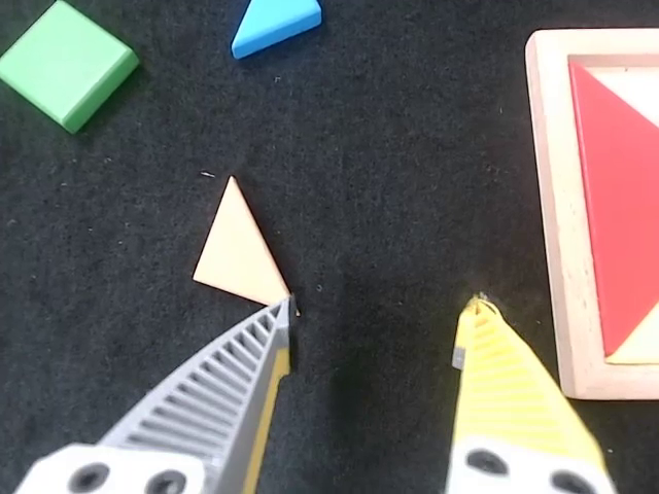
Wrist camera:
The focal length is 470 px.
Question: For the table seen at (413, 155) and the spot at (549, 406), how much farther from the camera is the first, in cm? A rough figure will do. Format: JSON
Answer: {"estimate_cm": 7}

